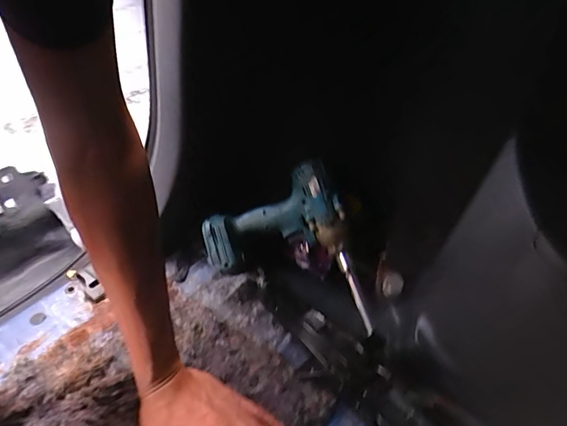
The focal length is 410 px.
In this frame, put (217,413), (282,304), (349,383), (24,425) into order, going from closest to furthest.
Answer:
(24,425) → (217,413) → (349,383) → (282,304)

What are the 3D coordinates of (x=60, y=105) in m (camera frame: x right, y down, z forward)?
(-0.179, -0.087, 0.331)

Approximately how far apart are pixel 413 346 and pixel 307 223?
0.207 meters

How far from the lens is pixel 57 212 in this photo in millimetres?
1226

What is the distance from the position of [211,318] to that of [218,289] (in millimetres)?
52

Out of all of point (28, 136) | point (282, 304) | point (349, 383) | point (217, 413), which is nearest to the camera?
point (217, 413)

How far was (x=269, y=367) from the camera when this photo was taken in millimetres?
519

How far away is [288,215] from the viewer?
0.566m

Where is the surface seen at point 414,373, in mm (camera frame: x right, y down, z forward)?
(170, 208, 535)

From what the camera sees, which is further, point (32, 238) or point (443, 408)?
point (32, 238)

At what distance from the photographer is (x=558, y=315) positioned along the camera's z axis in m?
0.413

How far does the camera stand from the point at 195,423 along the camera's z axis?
0.420 m

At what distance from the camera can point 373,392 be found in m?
0.468

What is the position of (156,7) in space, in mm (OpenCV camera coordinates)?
(-139, -225, 452)

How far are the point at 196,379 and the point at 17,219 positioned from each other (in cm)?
104.1

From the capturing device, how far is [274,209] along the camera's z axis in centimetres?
57.5

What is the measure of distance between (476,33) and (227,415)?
412 millimetres

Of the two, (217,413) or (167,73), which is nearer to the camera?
(217,413)

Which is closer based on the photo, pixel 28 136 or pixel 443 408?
pixel 443 408

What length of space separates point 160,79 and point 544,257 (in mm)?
462

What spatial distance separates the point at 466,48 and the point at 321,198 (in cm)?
30.7

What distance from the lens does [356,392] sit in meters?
0.479

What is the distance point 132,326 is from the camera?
1.370ft
